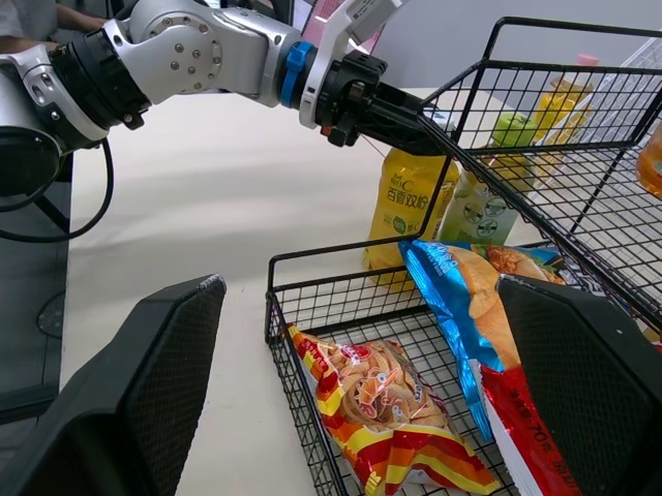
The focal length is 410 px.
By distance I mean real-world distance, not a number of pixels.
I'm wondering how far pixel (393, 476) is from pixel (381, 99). Around 25.0 cm
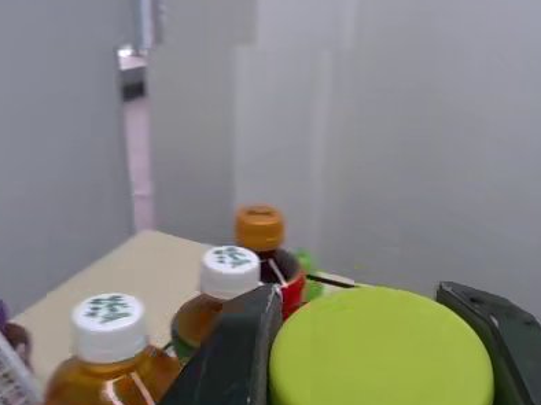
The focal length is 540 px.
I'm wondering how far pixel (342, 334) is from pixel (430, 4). Around 90.3 cm
